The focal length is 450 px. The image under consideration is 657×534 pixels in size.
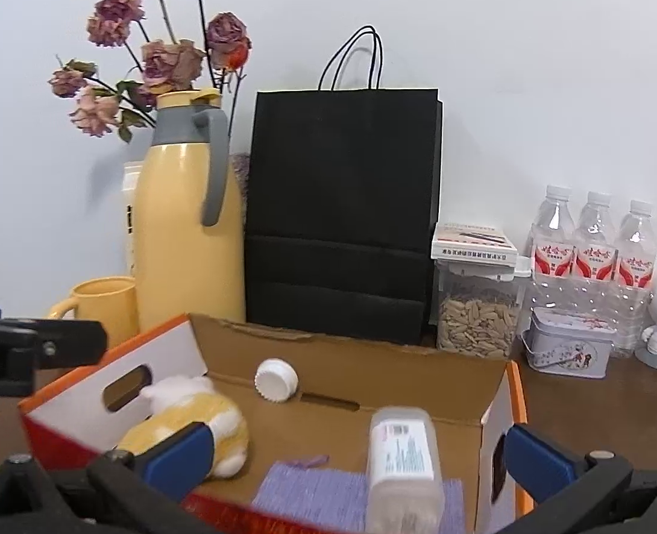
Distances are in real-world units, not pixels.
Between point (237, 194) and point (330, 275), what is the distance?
0.161 m

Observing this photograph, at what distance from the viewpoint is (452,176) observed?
24.63 inches

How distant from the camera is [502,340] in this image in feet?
1.680

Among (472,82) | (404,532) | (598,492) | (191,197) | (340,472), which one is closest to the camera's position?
(598,492)

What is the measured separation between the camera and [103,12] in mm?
460

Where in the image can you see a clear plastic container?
(402, 464)

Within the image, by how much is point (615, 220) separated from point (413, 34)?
0.401m

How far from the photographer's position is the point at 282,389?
0.415m

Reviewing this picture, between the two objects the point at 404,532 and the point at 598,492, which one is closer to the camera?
the point at 598,492

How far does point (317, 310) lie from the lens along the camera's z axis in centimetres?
60.0

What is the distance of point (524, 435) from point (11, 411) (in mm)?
471

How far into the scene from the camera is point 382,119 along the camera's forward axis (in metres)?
0.532

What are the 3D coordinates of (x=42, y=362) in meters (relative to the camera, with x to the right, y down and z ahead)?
(-0.112, 0.033, 0.147)

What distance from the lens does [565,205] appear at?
1.820 ft

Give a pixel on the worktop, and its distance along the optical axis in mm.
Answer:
(631, 428), 361 mm

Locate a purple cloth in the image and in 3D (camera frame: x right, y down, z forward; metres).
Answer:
[318, 492], at (-0.009, 0.155, 0.283)

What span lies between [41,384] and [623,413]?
2.149 feet

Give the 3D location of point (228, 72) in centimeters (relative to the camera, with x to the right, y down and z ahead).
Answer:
(-11.3, -21.8, 46.0)

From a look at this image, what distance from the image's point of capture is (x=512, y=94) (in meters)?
0.575

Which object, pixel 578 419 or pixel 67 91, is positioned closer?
pixel 578 419
